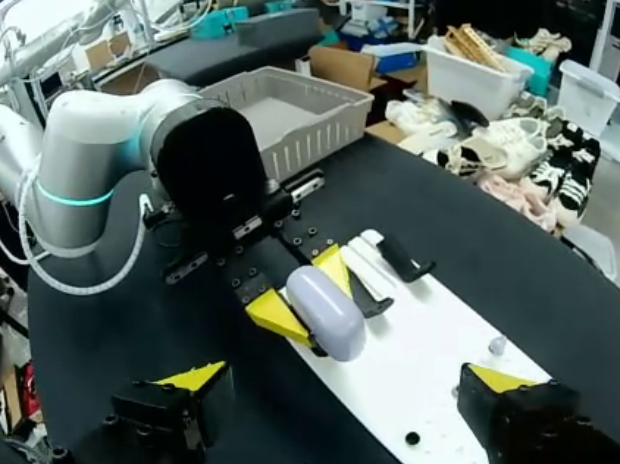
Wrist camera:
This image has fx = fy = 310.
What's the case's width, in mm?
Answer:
About 26 mm
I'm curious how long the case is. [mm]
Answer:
About 53 mm
